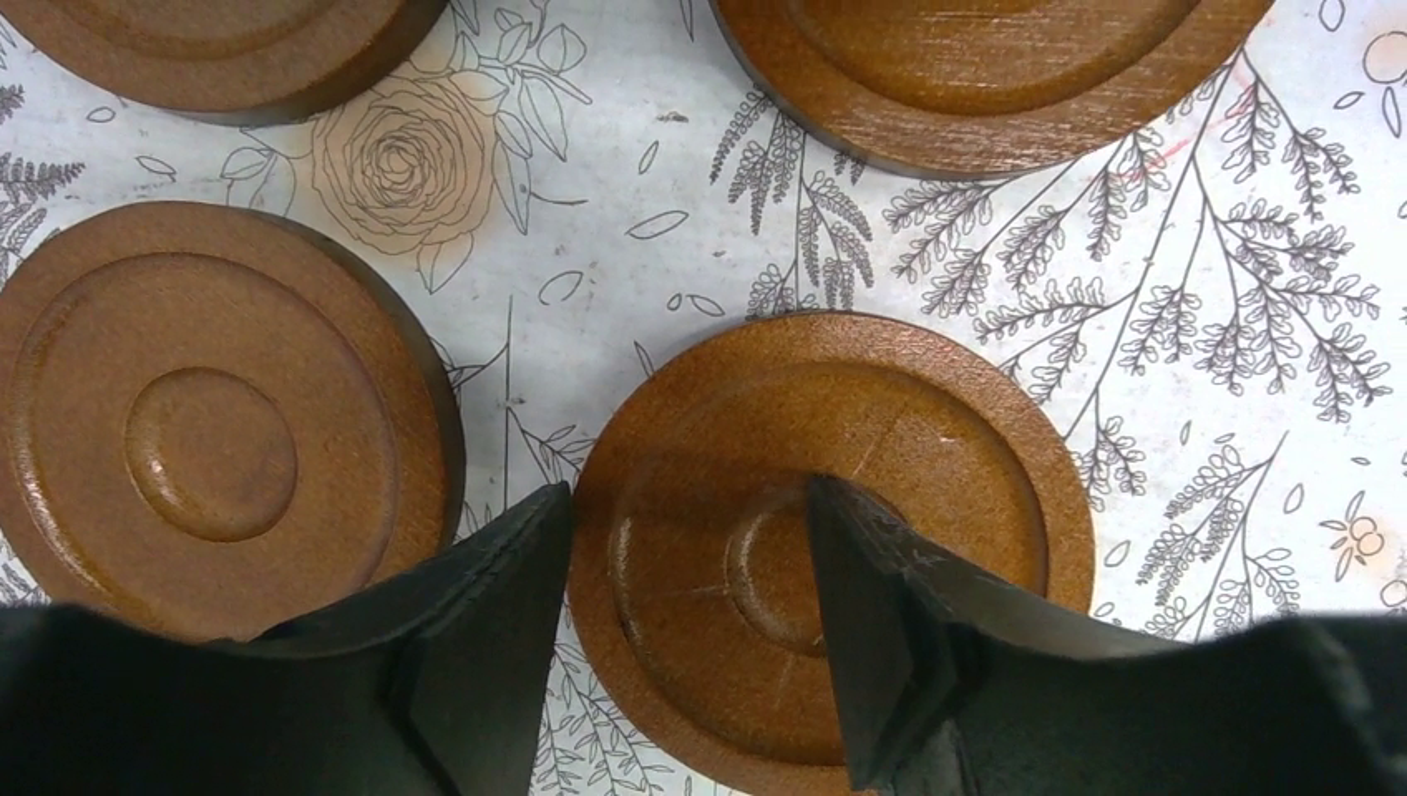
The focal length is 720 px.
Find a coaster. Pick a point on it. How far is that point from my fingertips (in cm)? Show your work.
Where the fingertips would meet: at (696, 495), depth ≈ 14.9 cm
Coaster: at (833, 393), depth ≈ 14.4 cm
Ahead = object depth − fingertip depth = 14.4 − 14.9 = -0.5 cm
Right of the fingertips ≈ 2.8 cm
Down from the fingertips ≈ -2.1 cm
Straight-line distance = √(ahead² + right² + down²) = √((-0.5)² + 2.8² + (-2.1)²) = 3.5 cm
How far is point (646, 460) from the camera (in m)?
0.148
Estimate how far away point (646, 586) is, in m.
0.154
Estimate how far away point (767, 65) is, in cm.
13.1
